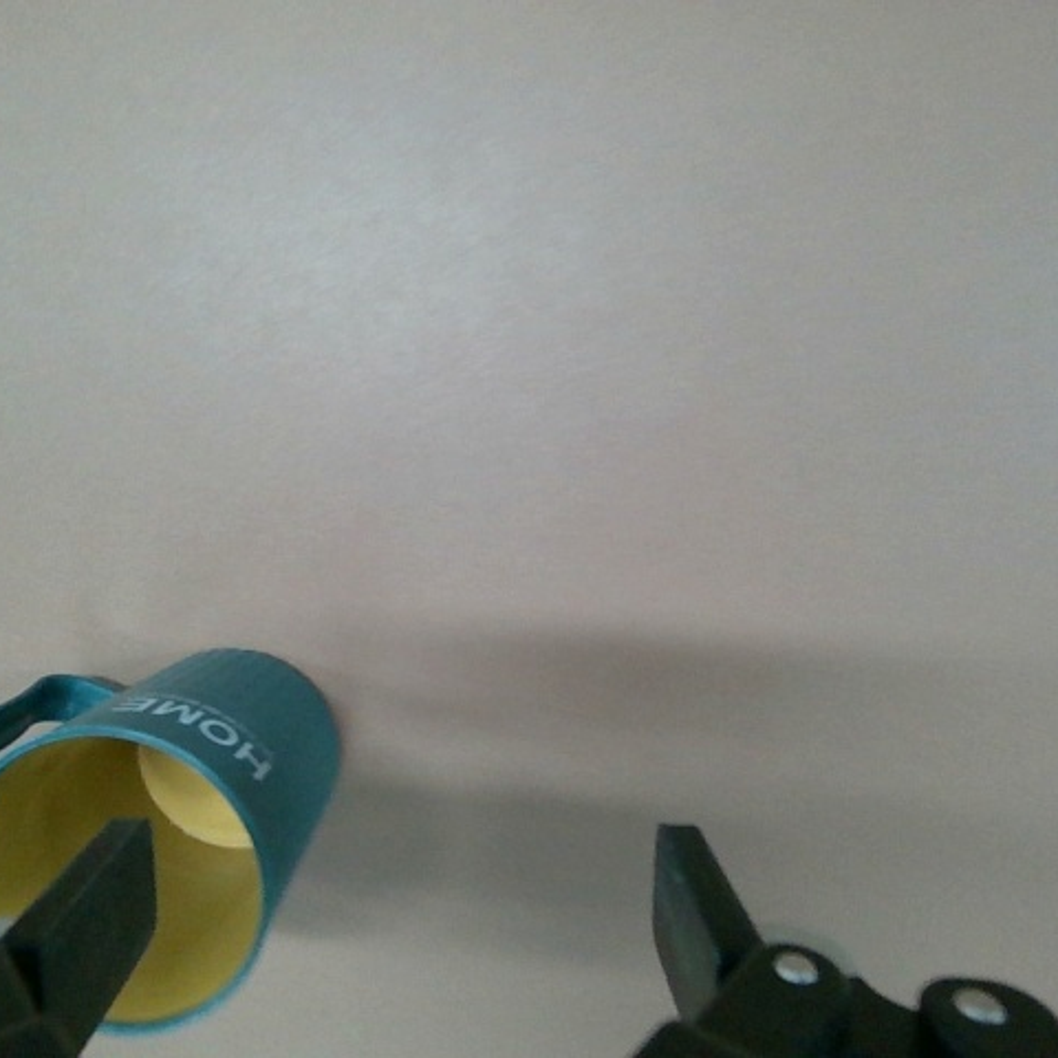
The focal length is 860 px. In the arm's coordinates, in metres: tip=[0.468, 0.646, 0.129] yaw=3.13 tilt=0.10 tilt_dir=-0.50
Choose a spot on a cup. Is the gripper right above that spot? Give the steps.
Cup: pixel (217, 750)
Going straight down, the gripper lands at: (471, 674)
Offset right in the image ~ -0.059 m
Offset up in the image ~ 0.001 m
Image right, in the arm's axes = (cos(yaw), sin(yaw)) = (cos(3.13), sin(3.13)) = (-1.000, 0.012)
Image up, in the arm's axes = (-sin(yaw), cos(yaw)) = (-0.012, -1.000)
Move = offset right * image right + offset up * image up = -0.059 * (-1.000, 0.012) + 0.001 * (-0.012, -1.000) = (0.059, -0.002) m
Target = tip + move = (0.468, 0.646) + (0.059, -0.002) = (0.527, 0.644) m
Distance to move = sqrt(0.059**2 + (-0.002)**2) = 0.059 m
Lined up (within 0.02 m)? 0.059 >= 0.02, so no
